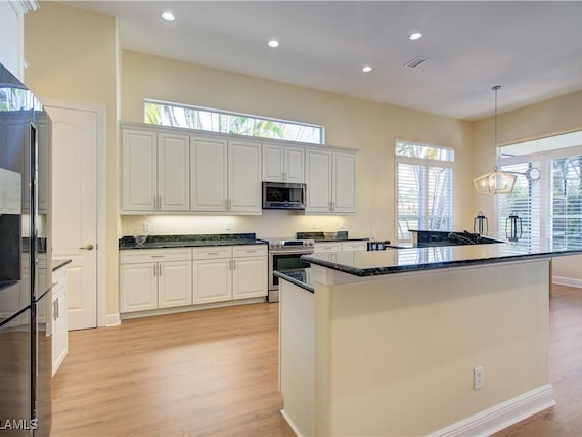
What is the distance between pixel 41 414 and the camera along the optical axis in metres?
1.59

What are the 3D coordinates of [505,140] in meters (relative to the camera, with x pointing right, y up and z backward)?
(4.55, 1.65, -6.72)

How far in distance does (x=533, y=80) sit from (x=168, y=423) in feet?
21.7

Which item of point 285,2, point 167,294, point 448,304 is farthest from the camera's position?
point 167,294

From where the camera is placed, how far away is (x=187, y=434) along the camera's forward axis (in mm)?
1842

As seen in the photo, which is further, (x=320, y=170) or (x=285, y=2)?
(x=320, y=170)

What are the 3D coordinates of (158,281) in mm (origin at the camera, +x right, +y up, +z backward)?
(-1641, -783, -3966)

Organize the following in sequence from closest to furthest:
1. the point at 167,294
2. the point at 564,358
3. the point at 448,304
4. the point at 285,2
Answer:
the point at 448,304 < the point at 564,358 < the point at 285,2 < the point at 167,294

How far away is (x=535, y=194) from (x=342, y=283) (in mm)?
6596

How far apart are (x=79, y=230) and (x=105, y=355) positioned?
1435 millimetres

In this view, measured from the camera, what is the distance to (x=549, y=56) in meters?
4.35

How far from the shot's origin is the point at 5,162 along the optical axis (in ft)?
3.95

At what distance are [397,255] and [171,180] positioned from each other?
343 centimetres

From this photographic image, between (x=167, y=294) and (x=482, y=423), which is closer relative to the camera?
(x=482, y=423)

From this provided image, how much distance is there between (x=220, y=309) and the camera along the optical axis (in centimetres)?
430

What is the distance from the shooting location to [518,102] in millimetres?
6173

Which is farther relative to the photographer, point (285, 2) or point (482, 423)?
point (285, 2)

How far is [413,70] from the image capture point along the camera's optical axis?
4815mm

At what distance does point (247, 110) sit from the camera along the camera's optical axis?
512 centimetres

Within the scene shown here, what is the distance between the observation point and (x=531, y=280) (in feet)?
6.62

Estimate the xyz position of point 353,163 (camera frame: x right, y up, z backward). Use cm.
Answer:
(109, 97, -559)

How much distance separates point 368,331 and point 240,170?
11.7 feet

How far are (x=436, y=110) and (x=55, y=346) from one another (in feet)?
23.5
